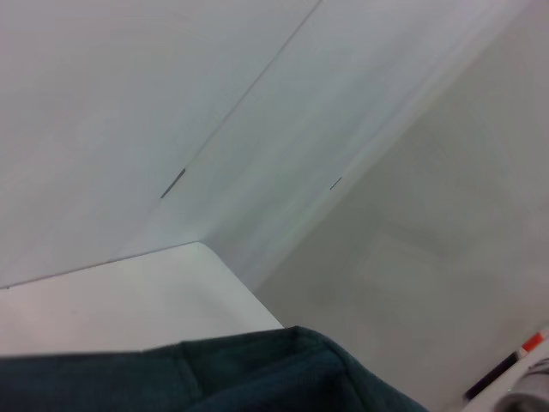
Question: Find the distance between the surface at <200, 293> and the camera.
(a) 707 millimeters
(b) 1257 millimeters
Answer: (a) 707 millimeters

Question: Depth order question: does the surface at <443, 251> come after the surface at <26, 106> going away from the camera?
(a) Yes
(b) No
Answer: (a) Yes

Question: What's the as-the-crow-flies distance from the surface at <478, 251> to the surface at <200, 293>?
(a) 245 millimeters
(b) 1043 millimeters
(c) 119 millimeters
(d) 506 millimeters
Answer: (b) 1043 millimeters

